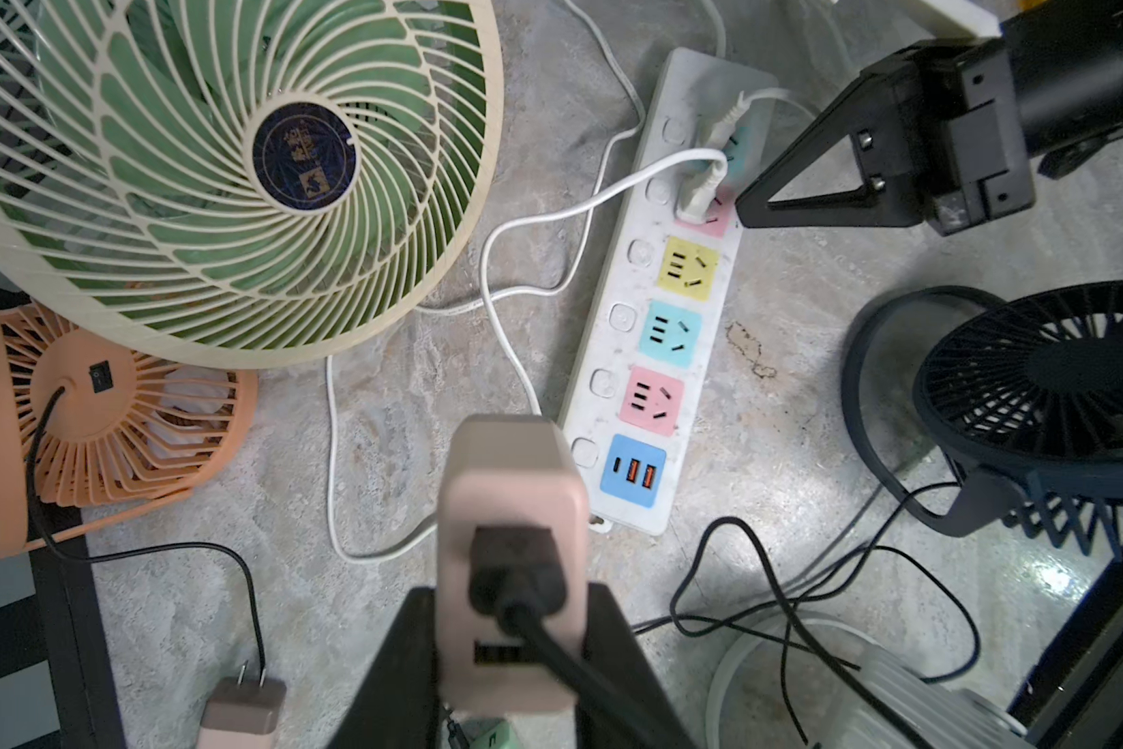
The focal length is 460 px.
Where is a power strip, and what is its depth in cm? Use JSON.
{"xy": [654, 327], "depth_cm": 28.7}
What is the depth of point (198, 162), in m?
0.18
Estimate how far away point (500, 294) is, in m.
0.32
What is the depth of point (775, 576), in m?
0.30
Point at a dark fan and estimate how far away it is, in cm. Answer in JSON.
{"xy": [1044, 383], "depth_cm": 23.3}
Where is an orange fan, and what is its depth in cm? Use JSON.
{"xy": [149, 423], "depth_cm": 26.8}
